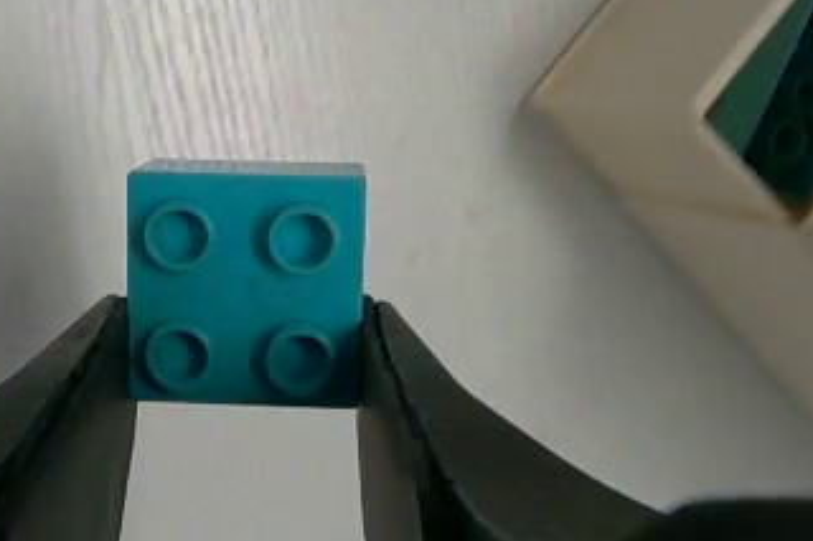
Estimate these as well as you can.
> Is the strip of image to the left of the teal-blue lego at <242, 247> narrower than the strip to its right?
Yes.
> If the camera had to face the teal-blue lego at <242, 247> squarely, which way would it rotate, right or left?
Left.
